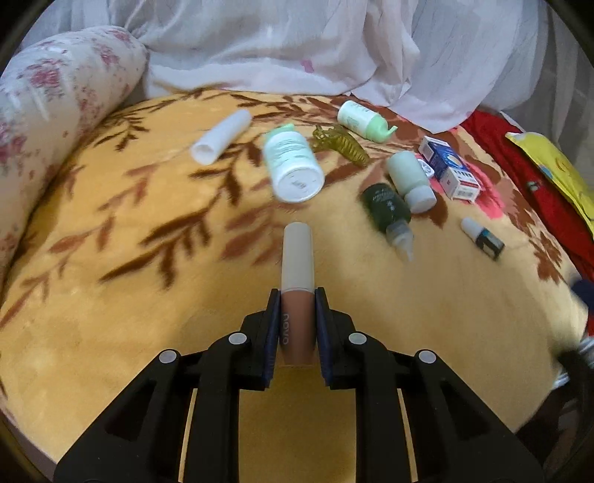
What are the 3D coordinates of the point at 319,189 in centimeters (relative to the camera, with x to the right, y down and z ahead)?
(1.9, -4.8, 20.8)

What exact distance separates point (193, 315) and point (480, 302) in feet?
0.699

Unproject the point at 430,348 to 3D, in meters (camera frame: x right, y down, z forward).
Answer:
(0.079, 0.064, 0.110)

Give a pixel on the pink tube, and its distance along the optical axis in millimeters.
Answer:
(297, 294), 108 millimeters

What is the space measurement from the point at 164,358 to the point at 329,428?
8.3cm

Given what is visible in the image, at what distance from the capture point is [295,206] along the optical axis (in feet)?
0.686

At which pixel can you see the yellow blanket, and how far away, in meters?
[111, 297], 0.114 meters

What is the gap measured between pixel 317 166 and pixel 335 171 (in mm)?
63

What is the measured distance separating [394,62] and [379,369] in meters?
0.514

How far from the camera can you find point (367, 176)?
0.831 ft

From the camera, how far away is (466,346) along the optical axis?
10.9 centimetres

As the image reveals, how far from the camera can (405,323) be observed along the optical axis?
0.126 metres

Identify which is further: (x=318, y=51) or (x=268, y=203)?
(x=318, y=51)

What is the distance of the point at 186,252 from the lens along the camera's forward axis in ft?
0.518

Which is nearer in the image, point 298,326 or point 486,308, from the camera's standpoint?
point 298,326

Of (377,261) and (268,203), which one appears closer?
(377,261)

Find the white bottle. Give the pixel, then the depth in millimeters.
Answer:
(295, 169), 182 millimeters

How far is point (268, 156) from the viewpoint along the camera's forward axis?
0.203 metres

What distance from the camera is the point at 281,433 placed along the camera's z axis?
7.9 centimetres

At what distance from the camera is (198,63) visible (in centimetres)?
36.2
